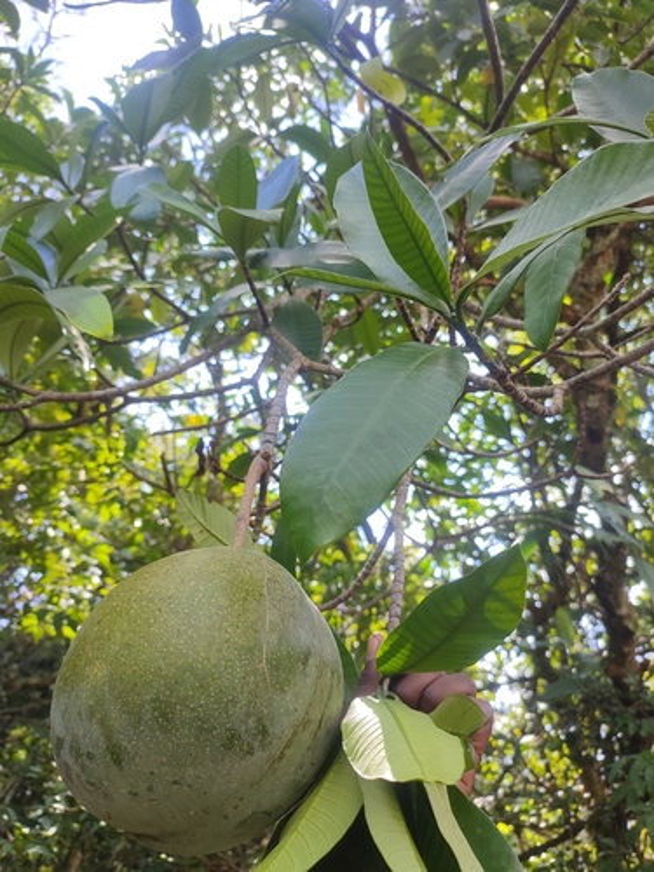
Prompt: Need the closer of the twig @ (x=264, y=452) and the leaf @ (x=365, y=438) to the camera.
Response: leaf

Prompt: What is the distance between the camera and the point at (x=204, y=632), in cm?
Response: 46.1

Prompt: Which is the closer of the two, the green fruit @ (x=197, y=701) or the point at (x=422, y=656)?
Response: green fruit @ (x=197, y=701)

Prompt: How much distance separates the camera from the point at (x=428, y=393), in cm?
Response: 47.5

